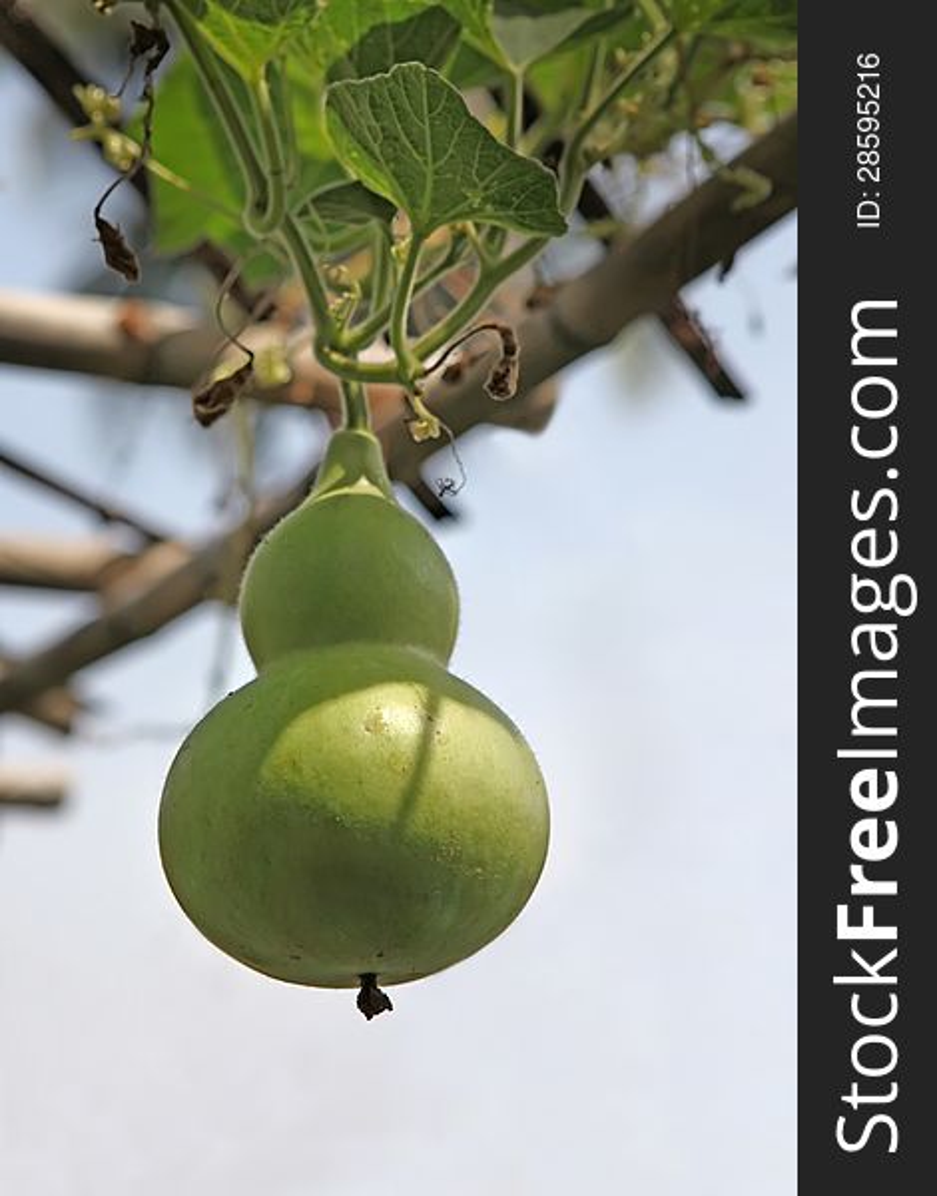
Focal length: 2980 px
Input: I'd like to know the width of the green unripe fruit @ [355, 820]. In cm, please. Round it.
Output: approximately 12 centimetres
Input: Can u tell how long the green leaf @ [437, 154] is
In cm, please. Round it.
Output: approximately 9 centimetres
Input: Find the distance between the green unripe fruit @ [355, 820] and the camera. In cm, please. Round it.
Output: approximately 95 centimetres
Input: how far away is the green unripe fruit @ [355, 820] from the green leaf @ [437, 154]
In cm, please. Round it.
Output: approximately 23 centimetres
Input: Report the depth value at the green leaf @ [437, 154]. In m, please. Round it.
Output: approximately 1.01 metres
